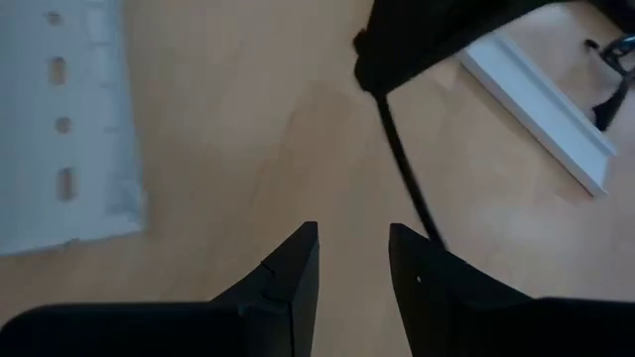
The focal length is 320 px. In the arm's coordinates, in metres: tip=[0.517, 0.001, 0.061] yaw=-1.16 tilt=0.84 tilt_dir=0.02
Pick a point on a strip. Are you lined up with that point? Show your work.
Strip: pixel (406, 170)
Going straight down, the gripper lands at: (298, 259)
Offset right in the image ~ 0.065 m
Offset up in the image ~ 0.056 m
Image right, in the arm's axes = (cos(yaw), sin(yaw)) = (cos(-1.16), sin(-1.16)) = (0.399, -0.917)
Image up, in the arm's axes = (-sin(yaw), cos(yaw)) = (0.917, 0.399)
Move = offset right * image right + offset up * image up = 0.065 * (0.399, -0.917) + 0.056 * (0.917, 0.399) = (0.077, -0.037) m
New position = tip + move = (0.517, 0.001) + (0.077, -0.037) = (0.594, -0.036) m
Length of the move = sqrt(0.077**2 + (-0.037)**2) = 0.085 m
Lined up (within 0.02 m)? 0.085 >= 0.02, so no
